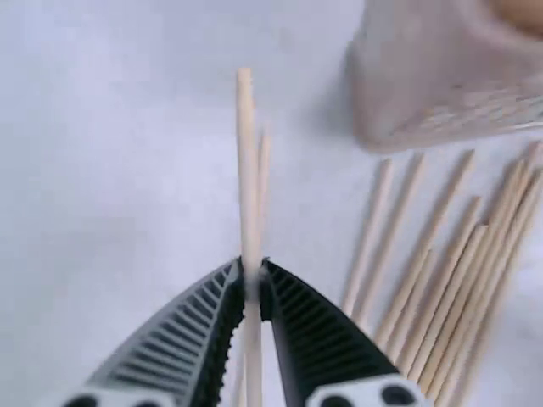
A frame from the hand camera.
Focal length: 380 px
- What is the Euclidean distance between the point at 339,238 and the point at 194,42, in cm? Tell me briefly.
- As the crow flies, the point at 339,238 to the point at 194,42 is 14.1 centimeters.
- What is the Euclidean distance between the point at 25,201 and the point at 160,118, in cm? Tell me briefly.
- As the crow flies, the point at 25,201 to the point at 160,118 is 10.5 centimeters.
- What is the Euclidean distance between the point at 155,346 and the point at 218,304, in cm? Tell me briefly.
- As the crow flies, the point at 155,346 to the point at 218,304 is 2.1 centimeters.
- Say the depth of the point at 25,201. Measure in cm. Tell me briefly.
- From the viewpoint of this photo, the point at 25,201 is 24.7 centimeters away.
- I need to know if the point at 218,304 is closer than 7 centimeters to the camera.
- Nope
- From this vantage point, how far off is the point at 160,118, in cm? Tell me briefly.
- The estimated depth of the point at 160,118 from the camera is 22.9 centimeters.
